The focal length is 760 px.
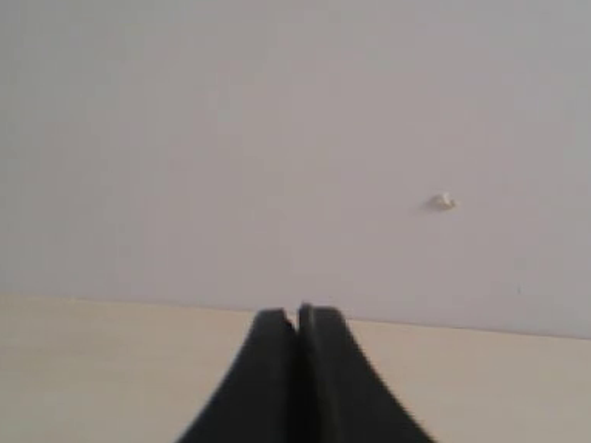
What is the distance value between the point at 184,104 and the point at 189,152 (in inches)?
1.75

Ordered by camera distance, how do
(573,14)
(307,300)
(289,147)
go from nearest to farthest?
(573,14)
(289,147)
(307,300)

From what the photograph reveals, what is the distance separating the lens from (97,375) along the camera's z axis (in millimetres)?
627

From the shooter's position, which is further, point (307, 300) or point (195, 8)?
point (307, 300)

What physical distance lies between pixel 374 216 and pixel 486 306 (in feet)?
0.464

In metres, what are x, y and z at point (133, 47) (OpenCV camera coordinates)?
(-0.136, -0.146, 0.627)

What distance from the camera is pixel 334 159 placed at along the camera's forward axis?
2.178 ft

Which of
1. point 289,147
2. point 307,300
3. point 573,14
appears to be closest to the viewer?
point 573,14

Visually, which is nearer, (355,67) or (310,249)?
(355,67)

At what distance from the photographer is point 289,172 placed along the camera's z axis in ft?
2.203

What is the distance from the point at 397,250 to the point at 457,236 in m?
0.056

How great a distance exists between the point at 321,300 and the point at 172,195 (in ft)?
0.572

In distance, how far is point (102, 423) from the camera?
56.8 cm

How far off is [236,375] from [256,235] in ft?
1.996

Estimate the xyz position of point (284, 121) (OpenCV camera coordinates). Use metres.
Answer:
(-0.009, -0.087, 0.650)

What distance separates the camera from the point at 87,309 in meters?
0.732

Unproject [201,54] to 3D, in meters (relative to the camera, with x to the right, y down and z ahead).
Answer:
(-0.079, -0.139, 0.626)

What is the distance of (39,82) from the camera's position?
0.646 meters

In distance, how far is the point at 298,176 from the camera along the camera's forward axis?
67.4cm

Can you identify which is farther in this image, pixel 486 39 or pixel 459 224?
pixel 459 224

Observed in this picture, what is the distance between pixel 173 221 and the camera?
701 millimetres

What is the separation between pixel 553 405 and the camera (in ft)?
2.071

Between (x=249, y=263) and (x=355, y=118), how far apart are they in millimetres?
174
